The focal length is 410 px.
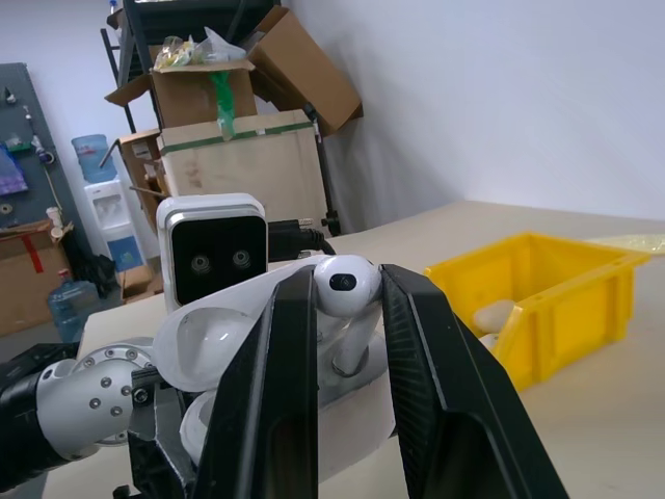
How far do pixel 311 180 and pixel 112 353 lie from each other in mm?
833

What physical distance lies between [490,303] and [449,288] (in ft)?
0.218

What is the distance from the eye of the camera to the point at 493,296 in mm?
435

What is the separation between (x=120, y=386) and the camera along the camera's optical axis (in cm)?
22.4

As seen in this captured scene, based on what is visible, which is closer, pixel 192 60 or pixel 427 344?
pixel 427 344

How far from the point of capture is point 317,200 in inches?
41.07

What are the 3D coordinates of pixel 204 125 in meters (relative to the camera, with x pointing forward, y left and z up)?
(0.926, 0.279, 0.282)

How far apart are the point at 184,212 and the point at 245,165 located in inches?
32.58

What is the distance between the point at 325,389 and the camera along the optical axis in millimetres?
101

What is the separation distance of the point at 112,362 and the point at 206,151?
2.543 feet

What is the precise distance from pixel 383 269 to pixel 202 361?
0.052 meters

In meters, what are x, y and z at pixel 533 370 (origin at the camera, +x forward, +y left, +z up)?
(0.328, -0.166, -0.097)

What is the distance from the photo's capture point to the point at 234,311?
4.23 inches

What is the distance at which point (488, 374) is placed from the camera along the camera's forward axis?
0.208 ft

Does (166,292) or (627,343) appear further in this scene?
(627,343)

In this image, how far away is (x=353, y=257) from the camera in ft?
0.323

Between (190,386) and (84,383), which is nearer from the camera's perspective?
(190,386)

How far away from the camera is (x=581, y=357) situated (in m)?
0.346

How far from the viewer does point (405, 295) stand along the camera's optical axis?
0.078 meters

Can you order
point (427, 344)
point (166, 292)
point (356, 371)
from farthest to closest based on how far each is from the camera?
point (166, 292)
point (356, 371)
point (427, 344)

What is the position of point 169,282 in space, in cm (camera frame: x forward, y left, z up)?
(17.3, 6.7, -1.4)

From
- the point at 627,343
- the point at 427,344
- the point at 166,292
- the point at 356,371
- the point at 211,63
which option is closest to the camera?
the point at 427,344
